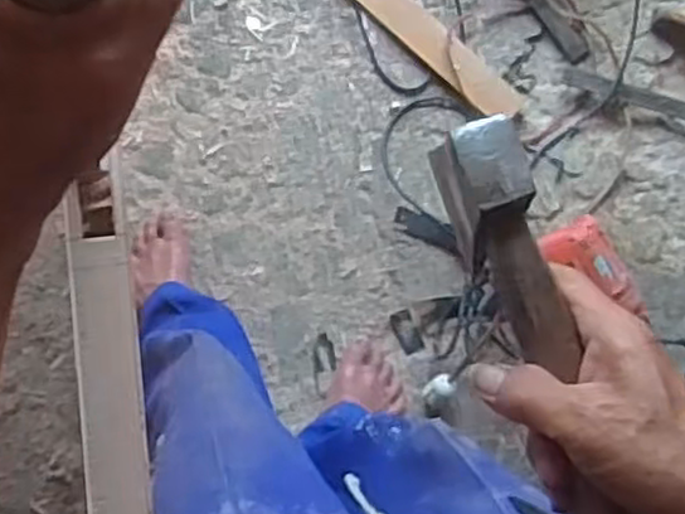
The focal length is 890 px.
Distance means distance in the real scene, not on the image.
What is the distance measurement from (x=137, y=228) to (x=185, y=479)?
1.967 ft

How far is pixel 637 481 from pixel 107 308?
0.287m

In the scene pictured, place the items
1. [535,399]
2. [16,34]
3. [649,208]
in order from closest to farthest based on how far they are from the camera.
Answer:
[16,34]
[535,399]
[649,208]

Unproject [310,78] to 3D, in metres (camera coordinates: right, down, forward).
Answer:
(-0.047, -0.259, 1.265)

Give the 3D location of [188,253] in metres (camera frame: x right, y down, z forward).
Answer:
(-0.214, -0.007, 1.233)

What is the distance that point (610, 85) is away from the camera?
1.325 metres

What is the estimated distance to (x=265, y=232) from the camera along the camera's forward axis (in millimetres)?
1266

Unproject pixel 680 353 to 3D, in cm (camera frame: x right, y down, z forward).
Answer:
(43.9, 12.1, 119.9)

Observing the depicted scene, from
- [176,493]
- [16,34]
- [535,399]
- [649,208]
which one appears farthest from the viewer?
[649,208]

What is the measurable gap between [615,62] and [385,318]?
0.512 meters

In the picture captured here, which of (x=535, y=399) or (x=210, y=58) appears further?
(x=210, y=58)

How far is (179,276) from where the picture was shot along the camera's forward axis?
1.207m

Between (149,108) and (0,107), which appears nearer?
(0,107)

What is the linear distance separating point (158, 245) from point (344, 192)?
274mm

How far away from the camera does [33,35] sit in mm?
249

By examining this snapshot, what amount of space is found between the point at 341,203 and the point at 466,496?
603mm

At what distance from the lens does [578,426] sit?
1.300 feet

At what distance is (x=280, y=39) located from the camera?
1257 mm

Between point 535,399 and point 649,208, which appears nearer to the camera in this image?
point 535,399

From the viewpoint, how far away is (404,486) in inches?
33.61

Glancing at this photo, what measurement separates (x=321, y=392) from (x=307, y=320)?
0.329 feet

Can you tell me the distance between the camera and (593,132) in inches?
52.38

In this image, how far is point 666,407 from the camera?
0.395 meters
